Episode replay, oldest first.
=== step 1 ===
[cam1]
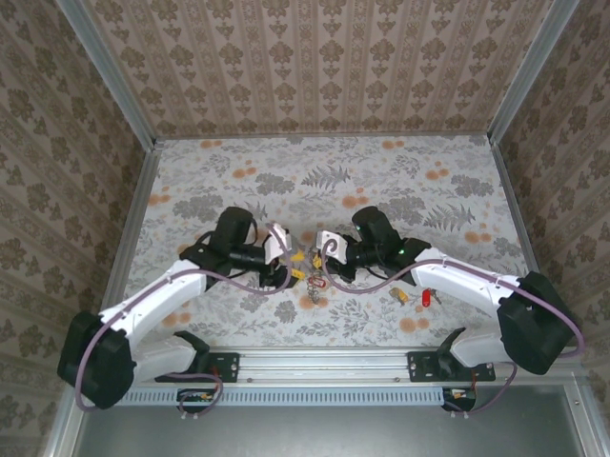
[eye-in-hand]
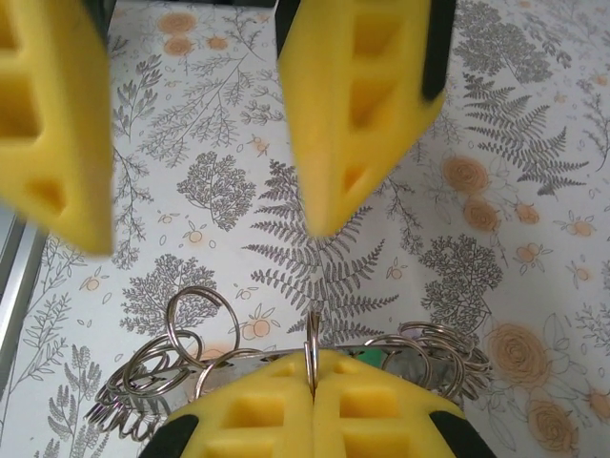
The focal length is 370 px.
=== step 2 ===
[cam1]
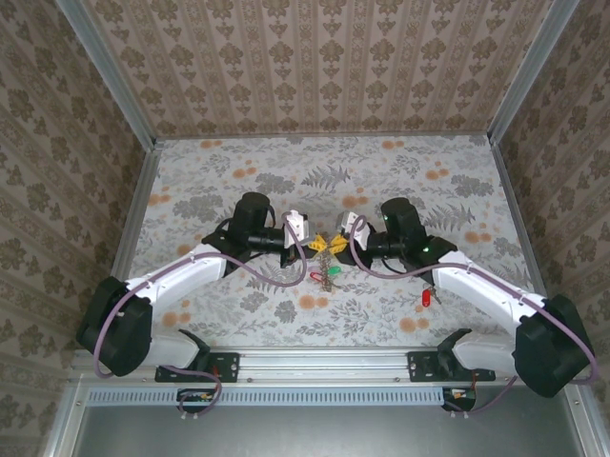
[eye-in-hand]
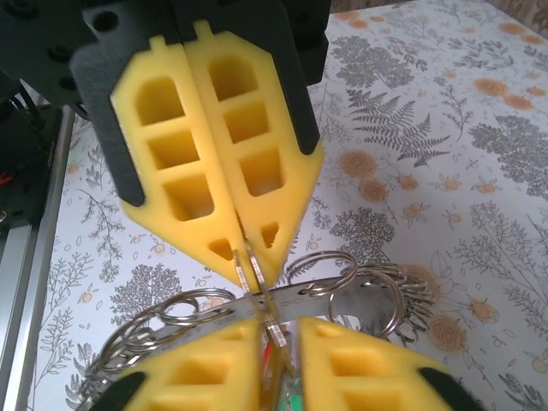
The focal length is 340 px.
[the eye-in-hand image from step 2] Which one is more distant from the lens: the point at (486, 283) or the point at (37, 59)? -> the point at (486, 283)
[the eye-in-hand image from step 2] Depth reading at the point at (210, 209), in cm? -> 9.6cm
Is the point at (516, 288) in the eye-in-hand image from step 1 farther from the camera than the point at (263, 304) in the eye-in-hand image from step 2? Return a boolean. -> true
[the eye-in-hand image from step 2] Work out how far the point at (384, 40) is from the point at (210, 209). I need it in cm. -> 54.3cm
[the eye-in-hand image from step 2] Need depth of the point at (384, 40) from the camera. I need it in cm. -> 53.0cm
